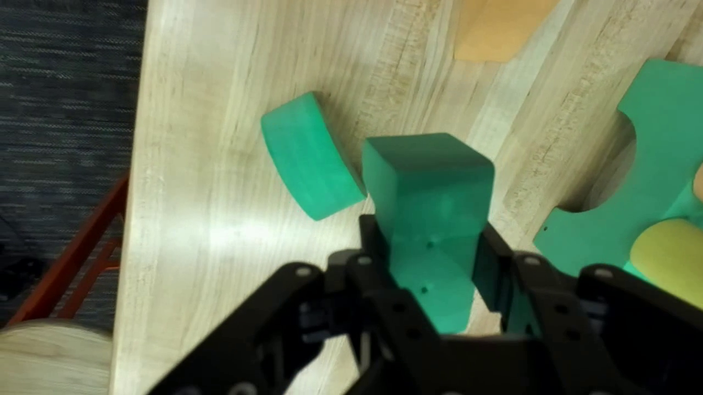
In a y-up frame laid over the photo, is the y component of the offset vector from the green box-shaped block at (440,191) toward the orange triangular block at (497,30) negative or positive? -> positive
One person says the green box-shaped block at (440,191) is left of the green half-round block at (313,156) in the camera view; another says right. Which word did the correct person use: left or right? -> right
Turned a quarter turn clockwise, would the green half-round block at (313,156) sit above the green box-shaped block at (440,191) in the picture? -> yes
